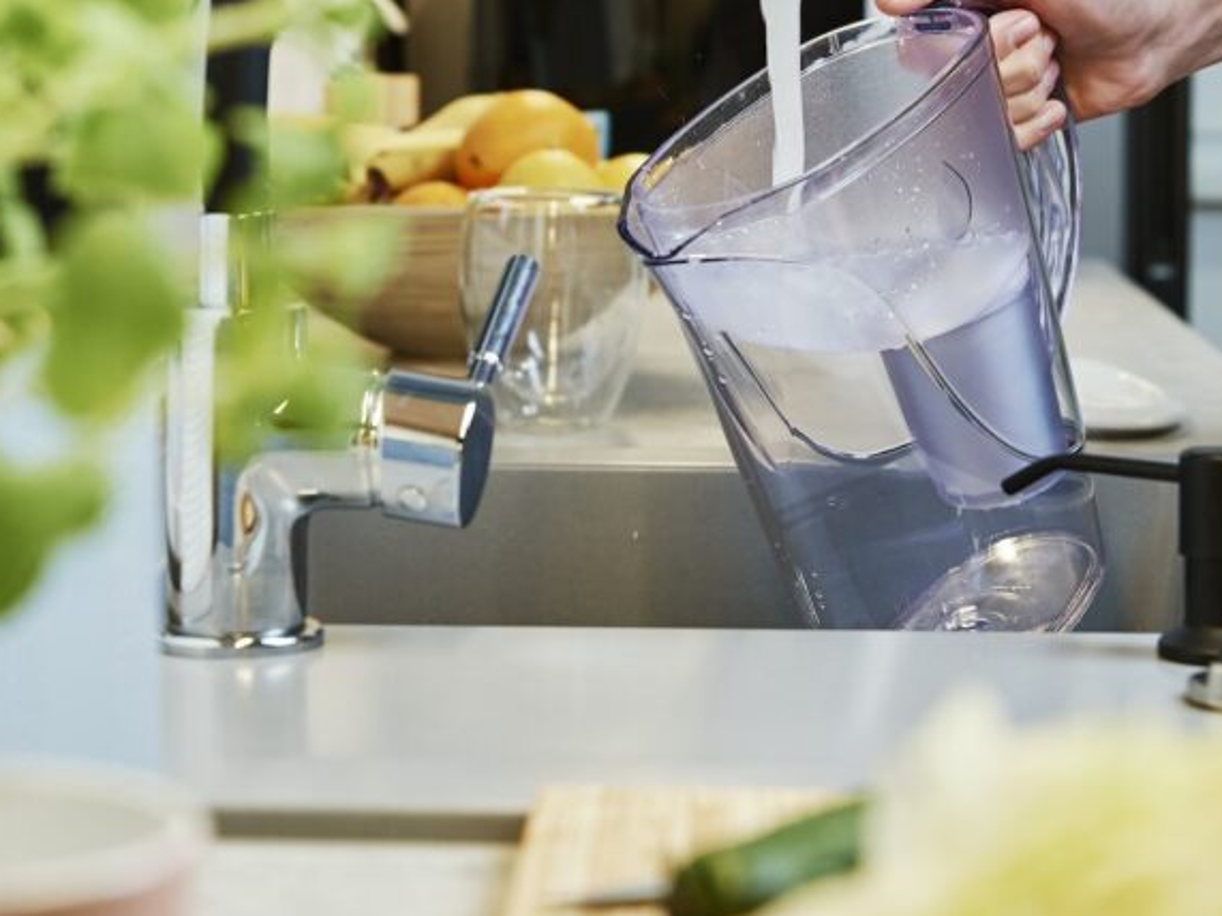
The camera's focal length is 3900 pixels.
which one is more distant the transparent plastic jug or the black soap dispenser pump the transparent plastic jug
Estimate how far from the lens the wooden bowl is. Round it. 6 feet
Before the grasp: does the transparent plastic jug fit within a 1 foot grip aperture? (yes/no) yes
